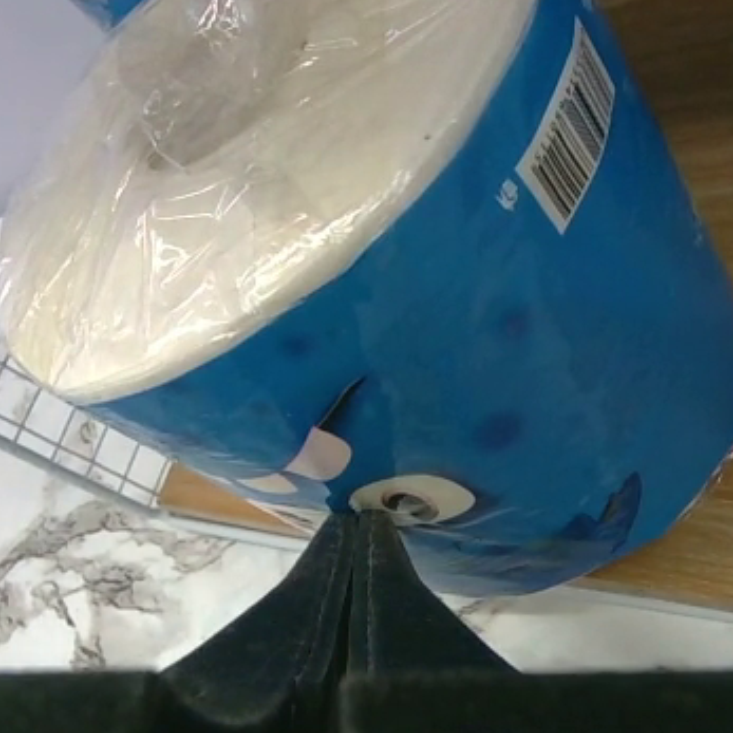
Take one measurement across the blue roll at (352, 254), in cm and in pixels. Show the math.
Actual size ≈ 12.4 cm
Edge pixels: (3, 254), (717, 254)
Size in the image = 717 - 3 = 714 px
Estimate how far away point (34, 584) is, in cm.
30.9
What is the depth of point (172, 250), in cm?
10.9
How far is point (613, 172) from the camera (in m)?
0.113
